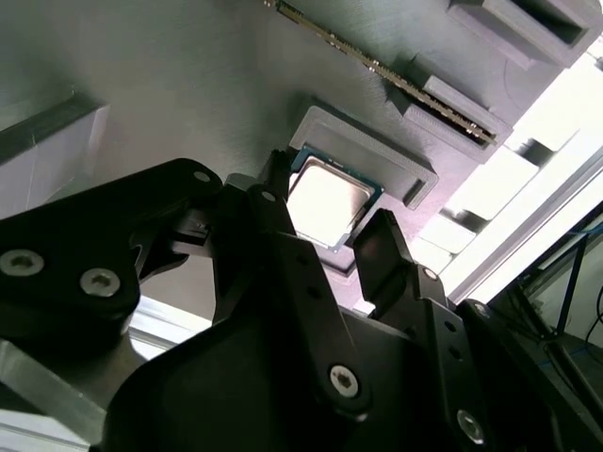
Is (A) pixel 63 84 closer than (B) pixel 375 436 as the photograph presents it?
No

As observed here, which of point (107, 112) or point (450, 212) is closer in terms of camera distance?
point (107, 112)

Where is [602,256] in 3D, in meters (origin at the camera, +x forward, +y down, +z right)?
(1.061, 0.095, 0.869)

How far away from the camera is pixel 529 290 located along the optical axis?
116.8cm

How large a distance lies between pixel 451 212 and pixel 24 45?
0.18m

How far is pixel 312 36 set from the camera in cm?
12.8

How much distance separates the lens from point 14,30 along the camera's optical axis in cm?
13.1

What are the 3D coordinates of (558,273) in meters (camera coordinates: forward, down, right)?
(1.089, 0.147, 0.760)

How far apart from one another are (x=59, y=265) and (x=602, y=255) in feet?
4.43

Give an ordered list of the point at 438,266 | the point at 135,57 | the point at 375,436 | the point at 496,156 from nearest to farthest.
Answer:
the point at 375,436, the point at 135,57, the point at 496,156, the point at 438,266

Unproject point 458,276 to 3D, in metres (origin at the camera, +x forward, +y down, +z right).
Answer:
(0.195, 0.028, 0.083)

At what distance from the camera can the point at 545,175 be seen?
0.16 m

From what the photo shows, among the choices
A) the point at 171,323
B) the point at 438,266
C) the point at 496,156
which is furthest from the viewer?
the point at 171,323

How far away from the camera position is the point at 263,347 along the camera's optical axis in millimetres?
71

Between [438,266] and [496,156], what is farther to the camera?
[438,266]

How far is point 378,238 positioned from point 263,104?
0.220 feet

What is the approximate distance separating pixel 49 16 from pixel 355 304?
0.18 meters

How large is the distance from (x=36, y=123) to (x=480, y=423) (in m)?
0.14

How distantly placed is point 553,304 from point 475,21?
128.6cm

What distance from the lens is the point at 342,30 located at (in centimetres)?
12.7

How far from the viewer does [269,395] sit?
0.06 m

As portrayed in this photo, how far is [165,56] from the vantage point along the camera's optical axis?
0.437 ft

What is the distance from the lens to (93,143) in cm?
14.9
